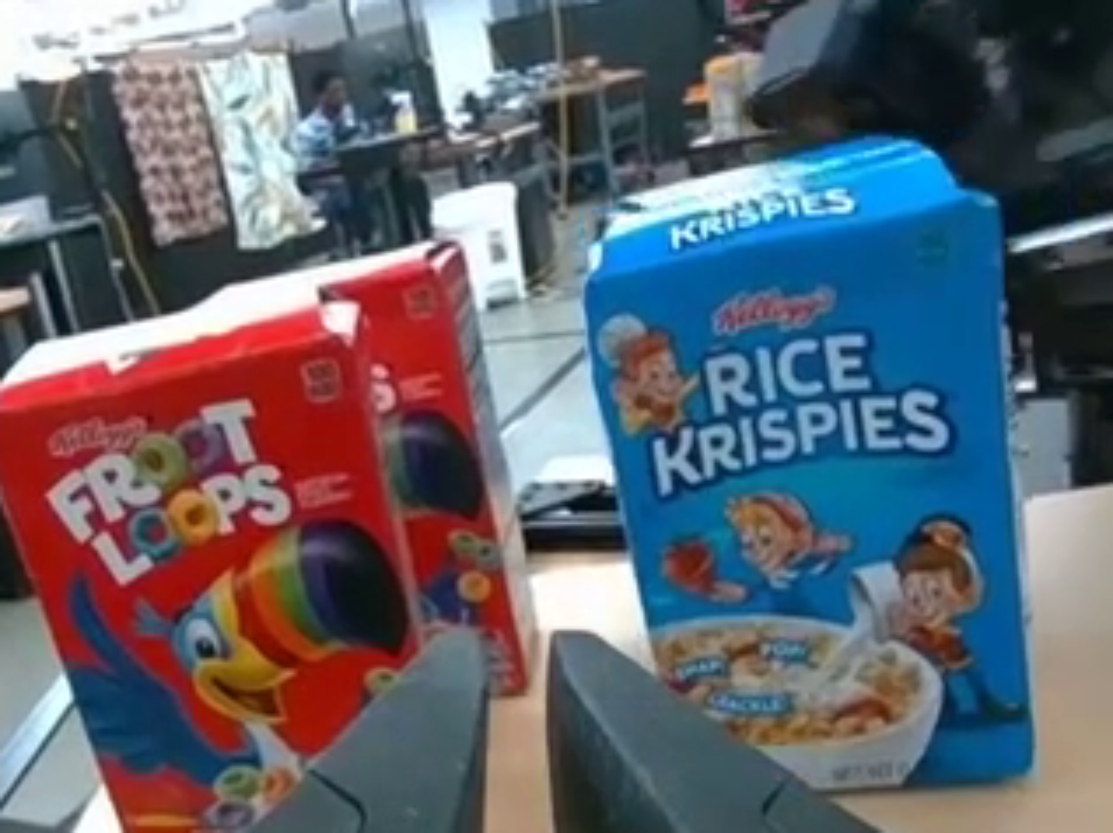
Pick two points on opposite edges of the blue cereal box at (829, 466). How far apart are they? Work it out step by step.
Physical size ~ 7.3 cm
Edge pixels: (618, 481), (1010, 454)
Size in the image = sqrt((1010 - 618)**2 + (481 - 454)**2) = 393 px
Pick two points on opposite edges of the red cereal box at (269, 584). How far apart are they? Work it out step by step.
Physical size ~ 7.2 cm
Edge pixels: (52, 628), (405, 557)
Size in the image = sqrt((405 - 52)**2 + (628 - 557)**2) = 360 px
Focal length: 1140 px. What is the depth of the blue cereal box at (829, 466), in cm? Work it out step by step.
Distance = focal length * physical size / size in the image = 1140 * 7.3 / 393 = 21.2 cm
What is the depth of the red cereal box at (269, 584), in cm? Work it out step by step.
Distance = focal length * physical size / size in the image = 1140 * 7.2 / 360 = 22.8 cm
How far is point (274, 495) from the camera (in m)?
0.22
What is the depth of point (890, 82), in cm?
33.9
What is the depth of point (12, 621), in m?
3.10
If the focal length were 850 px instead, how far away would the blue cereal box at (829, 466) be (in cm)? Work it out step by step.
Distance = focal length * physical size / size in the image = 850 * 7.3 / 393 = 15.8 cm
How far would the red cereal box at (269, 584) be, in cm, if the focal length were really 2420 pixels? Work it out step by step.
Distance = focal length * physical size / size in the image = 2420 * 7.2 / 360 = 48.4 cm
